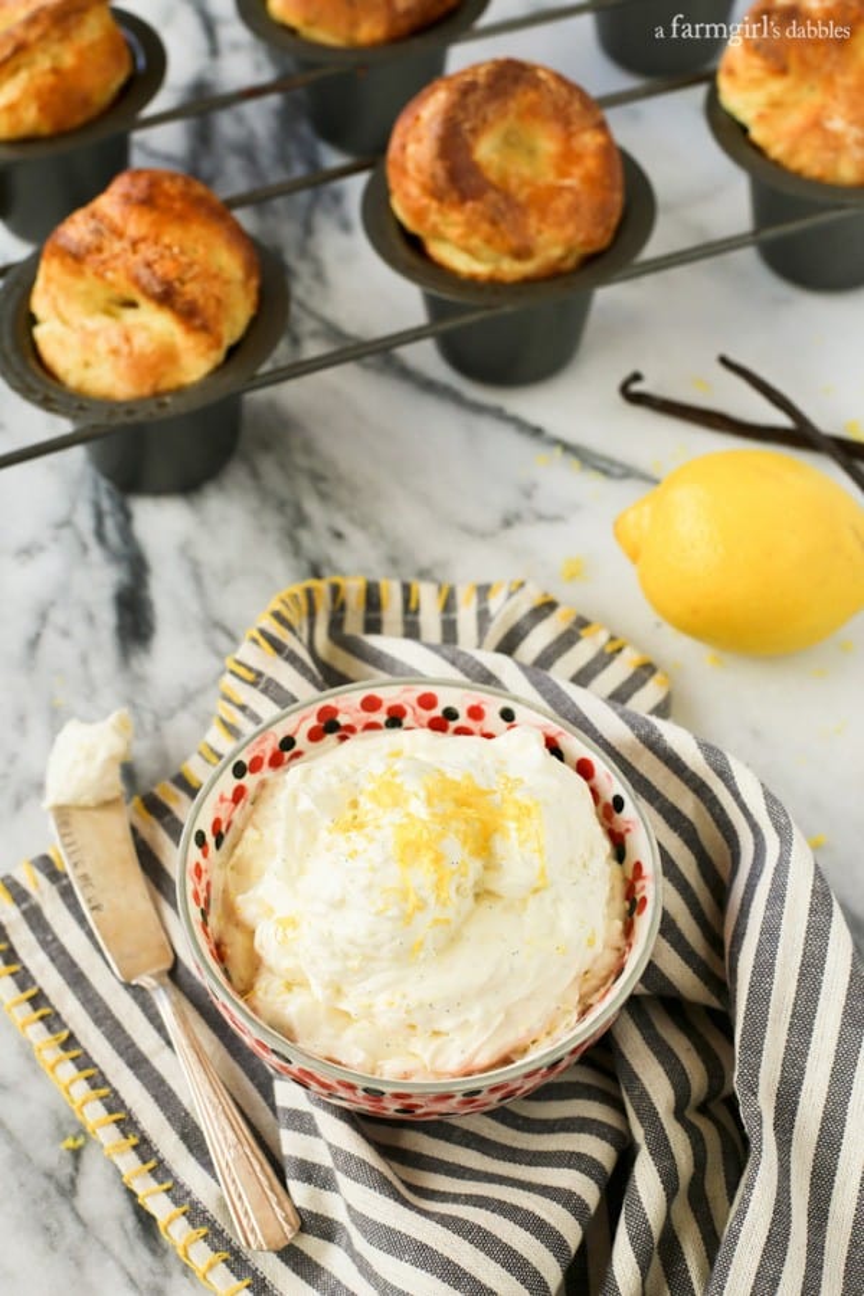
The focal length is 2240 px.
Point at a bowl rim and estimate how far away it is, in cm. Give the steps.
Location: (452, 1082)
Endpoints: (180, 853), (642, 965)
Apparent size = √((642 − 180)² + (965 − 853)²) = 475 px
True size ≈ 11.0 cm
Distance from the camera = focal length × true size ÷ apparent size = 2240 × 11.0 ÷ 475 = 51.9 cm
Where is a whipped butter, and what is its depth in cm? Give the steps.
Location: (421, 903)
Endpoints: (216, 918), (622, 886)
Apparent size = √((622 − 216)² + (918 − 886)²) = 407 px
True size ≈ 9.6 cm
Distance from the camera = focal length × true size ÷ apparent size = 2240 × 9.6 ÷ 407 = 52.8 cm
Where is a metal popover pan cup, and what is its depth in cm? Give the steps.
Location: (529, 303)
Endpoints: (390, 268), (635, 257)
Apparent size = √((635 − 390)² + (268 − 257)²) = 245 px
True size ≈ 8.0 cm
Distance from the camera = focal length × true size ÷ apparent size = 2240 × 8.0 ÷ 245 = 73.1 cm
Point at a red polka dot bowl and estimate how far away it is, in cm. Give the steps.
Location: (441, 717)
Endpoints: (199, 795), (640, 972)
Apparent size = √((640 − 199)² + (972 − 795)²) = 475 px
True size ≈ 11.8 cm
Distance from the camera = focal length × true size ÷ apparent size = 2240 × 11.8 ÷ 475 = 55.6 cm
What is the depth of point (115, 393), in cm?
67.2
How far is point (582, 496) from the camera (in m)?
0.725
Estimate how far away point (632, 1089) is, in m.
0.561
